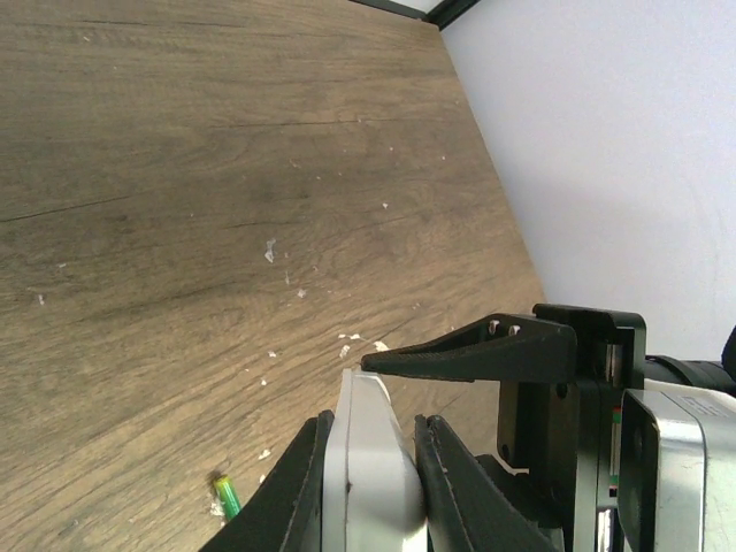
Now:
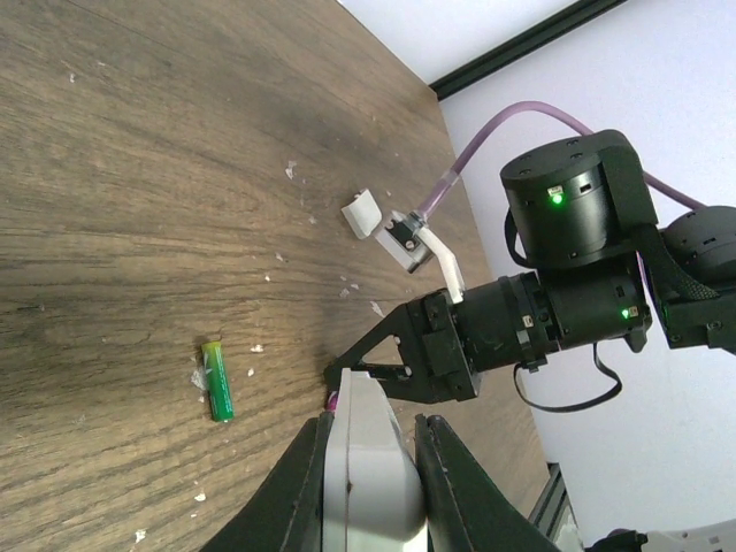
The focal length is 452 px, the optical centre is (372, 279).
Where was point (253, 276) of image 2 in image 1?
[249, 389]
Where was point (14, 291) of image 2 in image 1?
[51, 522]
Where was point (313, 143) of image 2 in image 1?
[290, 202]
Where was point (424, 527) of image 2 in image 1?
on the gripper
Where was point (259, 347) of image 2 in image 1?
[266, 452]
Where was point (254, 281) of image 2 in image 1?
[251, 392]
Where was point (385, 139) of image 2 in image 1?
[376, 138]
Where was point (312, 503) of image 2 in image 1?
on the gripper
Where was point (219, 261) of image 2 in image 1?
[214, 394]
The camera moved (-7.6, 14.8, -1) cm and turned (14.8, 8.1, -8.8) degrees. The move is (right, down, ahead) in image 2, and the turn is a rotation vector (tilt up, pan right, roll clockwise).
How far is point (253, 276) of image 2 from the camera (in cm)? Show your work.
In image 1: (249, 389)
Lens distortion: small
With the camera's turn undone = (249, 389) rotated by (-14.8, -8.1, 8.8) degrees = (132, 505)
Parallax in y = 505 − 276 = 229 px
Pixels from centre = 505 − 279 = 226 px
Depth = (focal length × move down − pixels from centre × move ahead) / parallax = (452 × 14.8 − 226 × (-1)) / 229 = (6689.6 − (-226)) / 229 = 6915.6 / 229 = 30.2 cm
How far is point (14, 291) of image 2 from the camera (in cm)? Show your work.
In image 1: (51, 522)
Lens distortion: small
With the camera's turn undone = (51, 522) rotated by (-14.8, -8.1, 8.8) degrees = (-200, 673)
Parallax in y = 673 − 291 = 382 px
Pixels from centre = 673 − 279 = 394 px
Depth = (focal length × move down − pixels from centre × move ahead) / parallax = (452 × 14.8 − 394 × (-1)) / 382 = (6689.6 − (-394)) / 382 = 7083.6 / 382 = 18.5 cm
